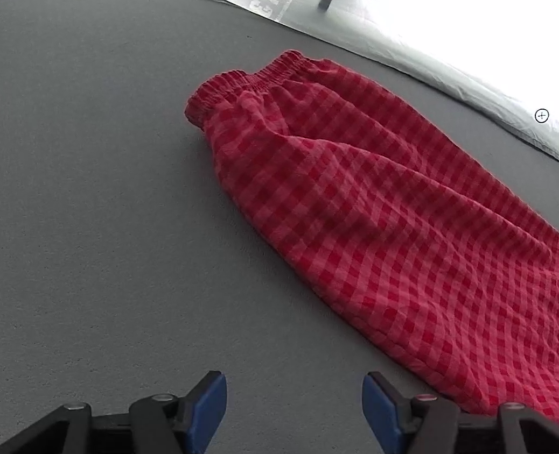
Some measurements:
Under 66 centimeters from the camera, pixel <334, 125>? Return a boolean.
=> True
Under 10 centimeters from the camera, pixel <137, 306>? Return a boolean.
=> False
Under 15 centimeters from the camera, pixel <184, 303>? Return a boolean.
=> False
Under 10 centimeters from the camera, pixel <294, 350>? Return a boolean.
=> False
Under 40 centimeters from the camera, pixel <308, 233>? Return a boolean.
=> True
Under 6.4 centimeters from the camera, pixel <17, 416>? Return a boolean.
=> False
